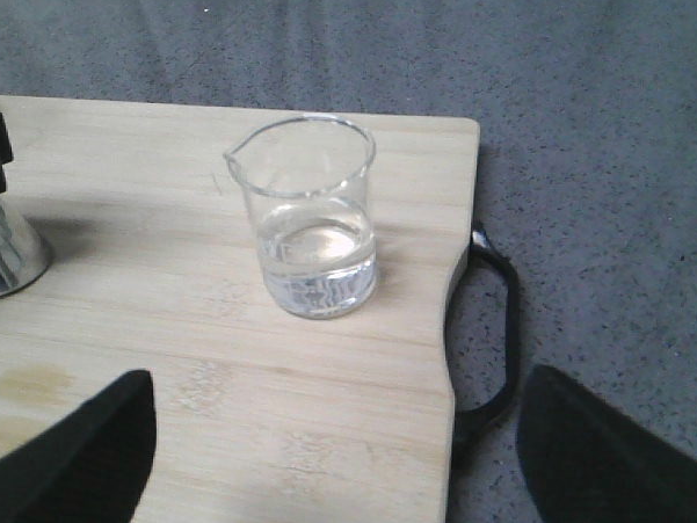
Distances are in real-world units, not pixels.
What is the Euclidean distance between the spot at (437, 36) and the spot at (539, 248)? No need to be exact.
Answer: Approximately 25 cm.
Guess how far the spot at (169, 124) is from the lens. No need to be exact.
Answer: I'd estimate 33 cm.
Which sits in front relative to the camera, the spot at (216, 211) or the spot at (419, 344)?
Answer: The spot at (419, 344) is closest.
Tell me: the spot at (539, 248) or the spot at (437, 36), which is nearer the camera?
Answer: The spot at (539, 248), I think.
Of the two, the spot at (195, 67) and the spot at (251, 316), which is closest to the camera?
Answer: The spot at (251, 316), I think.
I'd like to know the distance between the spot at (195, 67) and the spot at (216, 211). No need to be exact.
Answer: Around 21 cm.
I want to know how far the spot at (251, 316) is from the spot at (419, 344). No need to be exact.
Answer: Around 6 cm.
